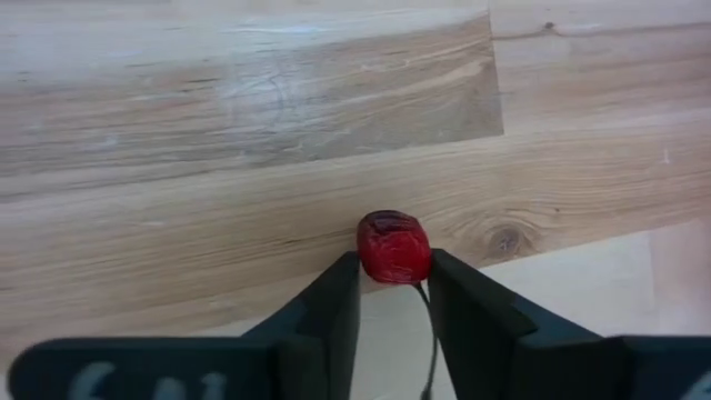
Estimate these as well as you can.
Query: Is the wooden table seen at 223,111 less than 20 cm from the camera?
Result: yes
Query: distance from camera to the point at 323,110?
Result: 10.7 cm
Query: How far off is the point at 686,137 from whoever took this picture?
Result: 14.2 cm
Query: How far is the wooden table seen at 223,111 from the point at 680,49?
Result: 17.1 cm
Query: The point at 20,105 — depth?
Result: 8.8 cm
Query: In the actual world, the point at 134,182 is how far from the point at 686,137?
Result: 19.7 cm
